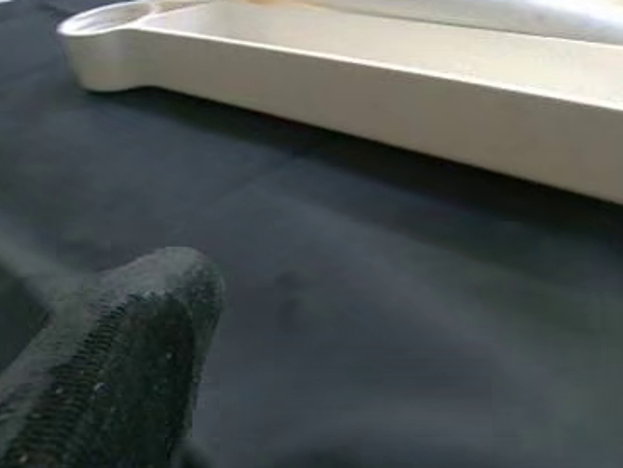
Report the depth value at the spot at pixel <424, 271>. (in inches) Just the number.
7.2

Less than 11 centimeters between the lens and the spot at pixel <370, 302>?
no

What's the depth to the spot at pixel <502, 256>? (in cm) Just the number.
18.8

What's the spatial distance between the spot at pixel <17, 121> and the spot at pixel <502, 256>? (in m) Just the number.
0.244

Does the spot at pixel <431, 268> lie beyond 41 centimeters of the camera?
no

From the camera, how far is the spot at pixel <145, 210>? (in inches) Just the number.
9.5

